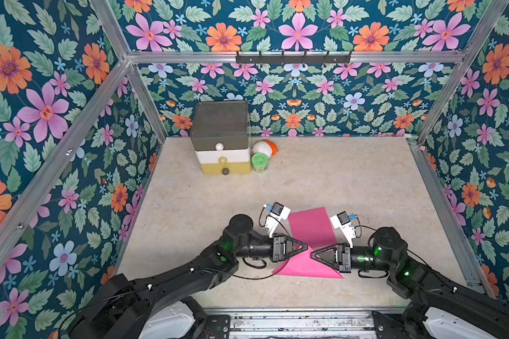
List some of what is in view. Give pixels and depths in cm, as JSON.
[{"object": "small drawer cabinet", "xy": [219, 135], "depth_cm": 94.9}, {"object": "green lidded can", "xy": [260, 161], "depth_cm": 107.6}, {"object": "orange white plush toy", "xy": [267, 147], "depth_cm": 111.8}]
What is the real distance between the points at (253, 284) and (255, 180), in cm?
39.6
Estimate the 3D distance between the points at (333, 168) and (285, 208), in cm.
46.8
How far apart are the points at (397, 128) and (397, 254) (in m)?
0.793
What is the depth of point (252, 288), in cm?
83.2
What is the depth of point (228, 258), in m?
0.655
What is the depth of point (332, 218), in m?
0.712
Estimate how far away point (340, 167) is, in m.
1.130
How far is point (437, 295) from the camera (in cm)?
54.8
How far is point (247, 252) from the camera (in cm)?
66.5
